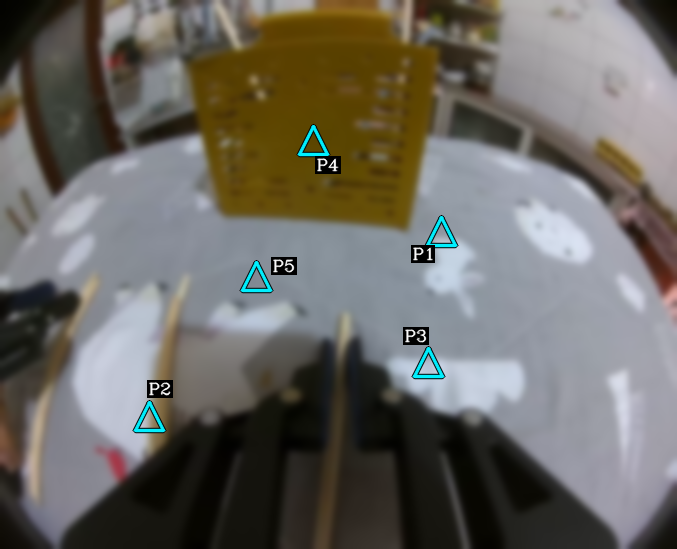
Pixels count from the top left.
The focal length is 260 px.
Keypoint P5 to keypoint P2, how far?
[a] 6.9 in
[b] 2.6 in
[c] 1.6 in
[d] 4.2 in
d
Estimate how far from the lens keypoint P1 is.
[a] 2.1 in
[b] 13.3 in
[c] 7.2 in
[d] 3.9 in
c
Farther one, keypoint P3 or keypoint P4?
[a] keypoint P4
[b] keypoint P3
a
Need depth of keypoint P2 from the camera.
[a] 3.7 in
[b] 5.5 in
a
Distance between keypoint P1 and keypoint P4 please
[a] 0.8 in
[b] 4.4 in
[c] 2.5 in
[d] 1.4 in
b
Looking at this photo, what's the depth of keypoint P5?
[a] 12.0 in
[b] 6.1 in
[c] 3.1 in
b
